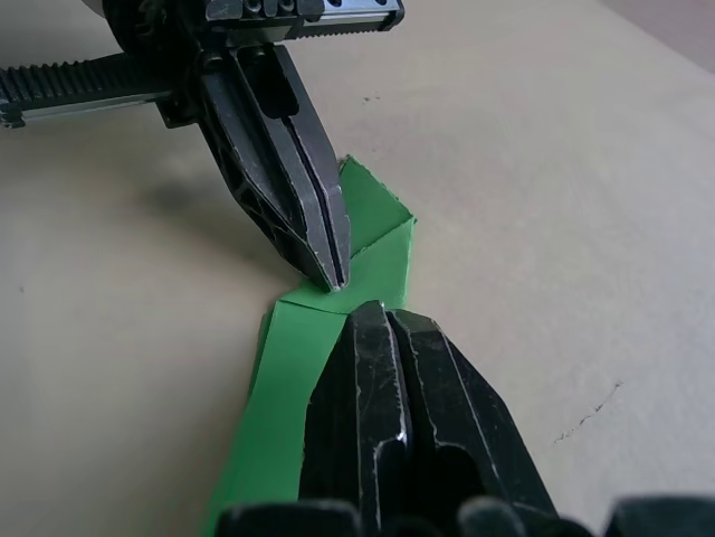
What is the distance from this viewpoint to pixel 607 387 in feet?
0.384

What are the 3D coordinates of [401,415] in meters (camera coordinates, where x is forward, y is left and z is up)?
(0.061, -0.006, -0.021)

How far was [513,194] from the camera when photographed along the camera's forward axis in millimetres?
156

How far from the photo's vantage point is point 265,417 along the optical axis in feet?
0.360

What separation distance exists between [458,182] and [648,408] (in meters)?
0.090

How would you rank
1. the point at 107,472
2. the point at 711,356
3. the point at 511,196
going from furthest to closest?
the point at 511,196
the point at 711,356
the point at 107,472

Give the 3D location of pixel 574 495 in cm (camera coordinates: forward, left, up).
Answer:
(10.2, -5.1, -5.4)

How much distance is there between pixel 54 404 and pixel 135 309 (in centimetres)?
3.0

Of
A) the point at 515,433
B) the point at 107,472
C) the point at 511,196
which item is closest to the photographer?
the point at 515,433

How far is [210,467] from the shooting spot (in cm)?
10.3

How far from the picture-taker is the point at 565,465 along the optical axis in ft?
0.346

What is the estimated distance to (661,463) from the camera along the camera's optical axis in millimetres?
107

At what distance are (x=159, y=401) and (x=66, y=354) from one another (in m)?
0.030

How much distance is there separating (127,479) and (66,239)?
7.7cm

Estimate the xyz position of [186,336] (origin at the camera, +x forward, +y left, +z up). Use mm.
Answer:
(121, 48, -20)

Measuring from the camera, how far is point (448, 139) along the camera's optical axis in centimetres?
17.1

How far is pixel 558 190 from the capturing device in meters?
0.159

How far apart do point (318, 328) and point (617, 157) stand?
0.137m

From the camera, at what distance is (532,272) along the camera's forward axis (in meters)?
0.137

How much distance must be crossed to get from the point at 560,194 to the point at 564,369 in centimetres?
6.9

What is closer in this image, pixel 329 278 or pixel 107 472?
pixel 107 472

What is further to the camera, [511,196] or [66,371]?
[511,196]
